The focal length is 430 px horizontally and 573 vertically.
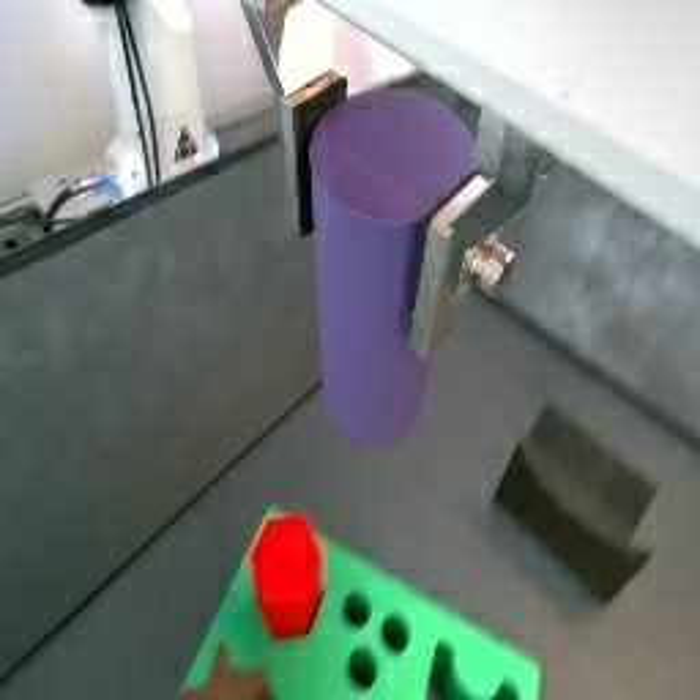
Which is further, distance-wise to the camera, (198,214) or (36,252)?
(198,214)

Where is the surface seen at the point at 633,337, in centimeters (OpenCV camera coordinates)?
(36.9, -1.5, 53.7)

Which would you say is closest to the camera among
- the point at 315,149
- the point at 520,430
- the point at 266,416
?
the point at 315,149

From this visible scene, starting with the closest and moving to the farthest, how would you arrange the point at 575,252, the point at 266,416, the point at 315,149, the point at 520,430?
the point at 315,149 < the point at 266,416 < the point at 520,430 < the point at 575,252

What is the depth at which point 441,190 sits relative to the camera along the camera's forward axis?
0.422ft

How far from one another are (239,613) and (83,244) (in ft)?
0.89

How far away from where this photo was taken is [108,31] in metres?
0.50

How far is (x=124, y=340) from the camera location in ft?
1.27

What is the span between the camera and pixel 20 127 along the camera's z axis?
0.74 meters

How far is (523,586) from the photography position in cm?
39.7

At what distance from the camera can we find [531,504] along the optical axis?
410mm

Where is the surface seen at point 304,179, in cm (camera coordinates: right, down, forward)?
(-1.3, -4.5, 14.8)

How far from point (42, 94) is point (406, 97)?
860 millimetres

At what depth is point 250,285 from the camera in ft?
1.52

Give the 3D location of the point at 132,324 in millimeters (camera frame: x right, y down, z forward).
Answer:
(-193, -20, 393)

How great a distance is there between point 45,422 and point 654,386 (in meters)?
0.65

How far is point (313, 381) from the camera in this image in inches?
19.85

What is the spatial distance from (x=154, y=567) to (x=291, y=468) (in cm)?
14.4

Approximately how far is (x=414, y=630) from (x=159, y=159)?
0.52 metres

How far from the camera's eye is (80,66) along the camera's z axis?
77.1cm

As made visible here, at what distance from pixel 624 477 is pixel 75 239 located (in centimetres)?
55.7

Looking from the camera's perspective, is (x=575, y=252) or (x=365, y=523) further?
(x=575, y=252)

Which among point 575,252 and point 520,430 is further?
point 575,252
